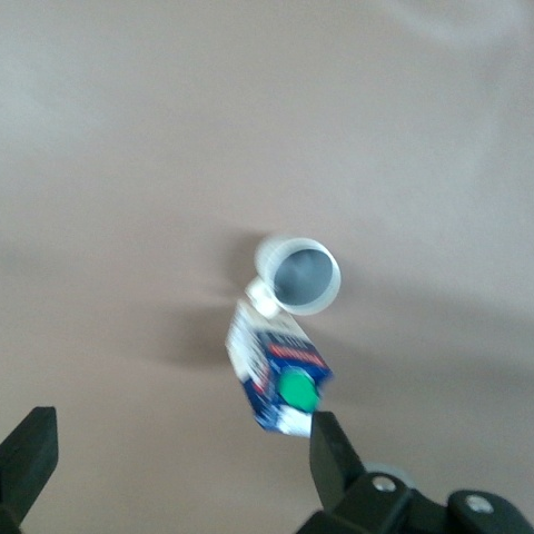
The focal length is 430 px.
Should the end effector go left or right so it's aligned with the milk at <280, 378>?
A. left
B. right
B.
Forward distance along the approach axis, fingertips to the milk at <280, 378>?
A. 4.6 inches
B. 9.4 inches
B.
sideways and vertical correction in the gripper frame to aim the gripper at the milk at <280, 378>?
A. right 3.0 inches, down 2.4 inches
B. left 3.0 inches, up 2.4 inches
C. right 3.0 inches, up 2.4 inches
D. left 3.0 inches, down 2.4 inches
A.
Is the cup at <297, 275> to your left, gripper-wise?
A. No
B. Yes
A.
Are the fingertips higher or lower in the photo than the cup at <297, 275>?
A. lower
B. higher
A.
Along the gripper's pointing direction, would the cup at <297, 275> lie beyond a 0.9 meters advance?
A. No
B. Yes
A.
